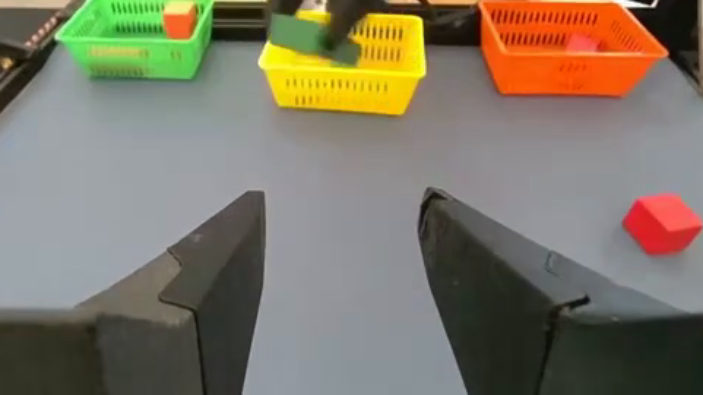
The direct distance between the cube located at (664, 226) and the yellow tray located at (313, 85) works out to 288mm.
The breadth of the cube located at (664, 226) is about 44mm.
Looking through the camera, the cube located at (664, 226) is about 317mm away.
In this image, the depth of the green block located at (297, 34) is roughly 223mm.
